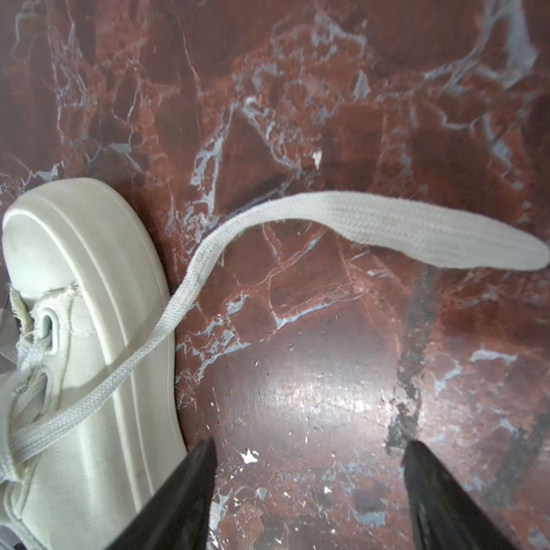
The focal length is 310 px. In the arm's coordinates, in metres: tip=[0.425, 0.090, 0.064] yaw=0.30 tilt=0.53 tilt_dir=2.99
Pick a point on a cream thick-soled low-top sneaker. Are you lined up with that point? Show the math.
Cream thick-soled low-top sneaker: pixel (89, 285)
Where the gripper would land: (359, 366)
Offset right in the picture ~ -0.125 m
Offset up in the picture ~ 0.031 m
Picture right, in the arm's axes = (cos(yaw), sin(yaw)) = (cos(0.30), sin(0.30)) = (0.955, 0.296)
Picture up, in the arm's axes = (-sin(yaw), cos(yaw)) = (-0.296, 0.955)
Move = offset right * picture right + offset up * picture up = -0.125 * (0.955, 0.296) + 0.031 * (-0.296, 0.955) = (-0.129, -0.007) m
Target = tip + move = (0.425, 0.090) + (-0.129, -0.007) = (0.296, 0.083) m
Distance to move = sqrt((-0.129)**2 + (-0.007)**2) = 0.129 m
Lined up (within 0.02 m)? 0.129 >= 0.02, so no
